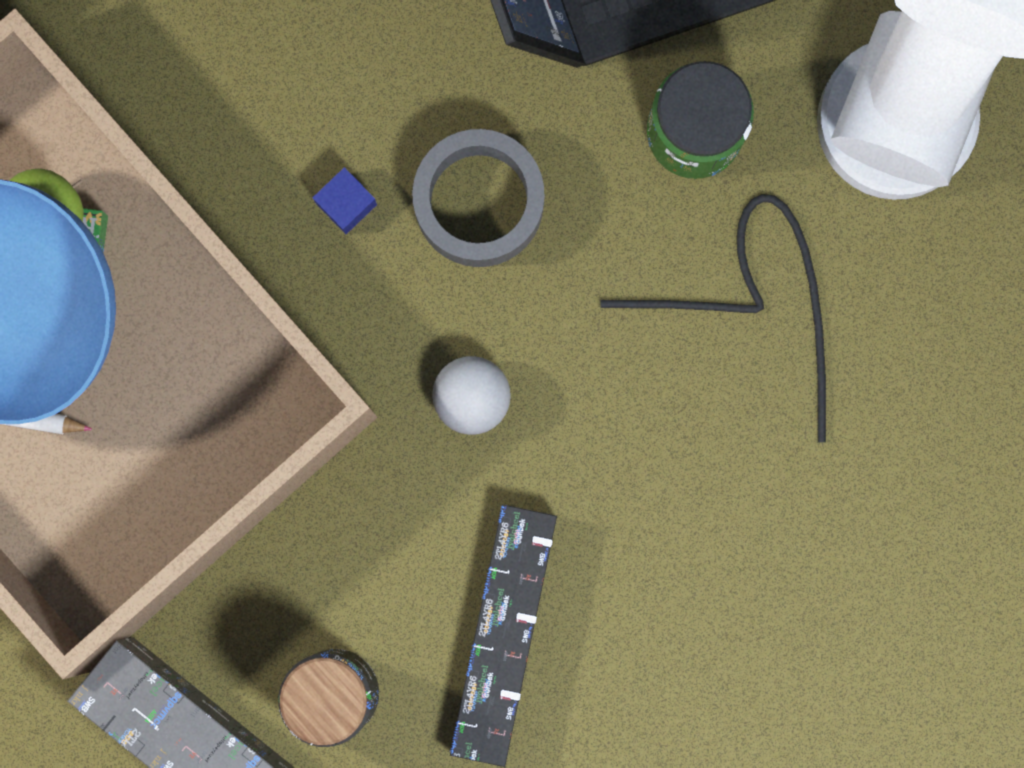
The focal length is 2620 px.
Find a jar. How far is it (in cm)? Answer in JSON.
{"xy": [699, 119], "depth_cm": 195.9}
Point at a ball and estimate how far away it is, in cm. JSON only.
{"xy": [471, 395], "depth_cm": 199.5}
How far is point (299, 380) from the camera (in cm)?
205.3
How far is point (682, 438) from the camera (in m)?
2.053
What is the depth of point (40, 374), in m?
1.976
